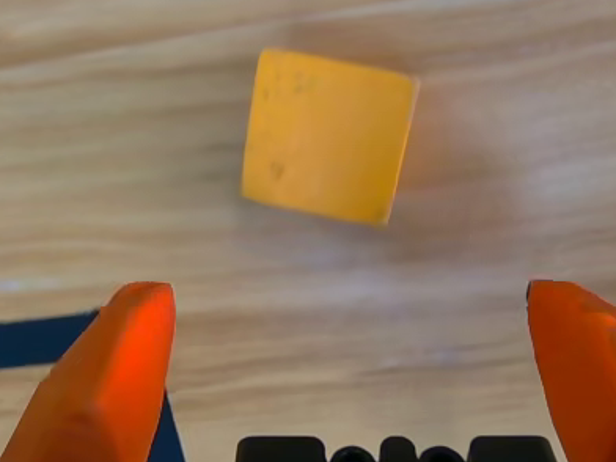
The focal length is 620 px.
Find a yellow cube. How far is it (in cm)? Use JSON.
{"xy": [329, 129], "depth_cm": 15.4}
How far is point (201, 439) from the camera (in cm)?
23.9
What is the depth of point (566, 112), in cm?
18.2
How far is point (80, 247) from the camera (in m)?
0.217
